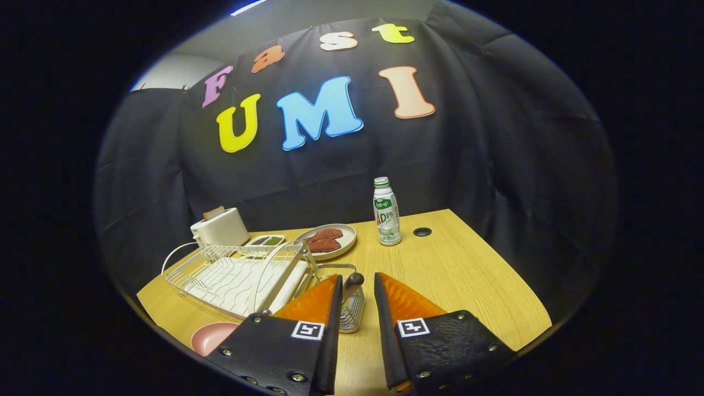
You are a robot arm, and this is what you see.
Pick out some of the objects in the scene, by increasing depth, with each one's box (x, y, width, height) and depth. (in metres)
- white green bottle: [373, 177, 29, 69], 0.440 m
- brown meat: [309, 239, 32, 13], 0.491 m
- white plate: [296, 224, 60, 36], 0.534 m
- white toaster: [190, 208, 59, 41], 0.545 m
- orange letter: [378, 66, 57, 53], 0.563 m
- brown meat: [305, 228, 38, 17], 0.572 m
- blue letter: [276, 76, 87, 75], 0.591 m
- yellow letter: [216, 94, 45, 58], 0.675 m

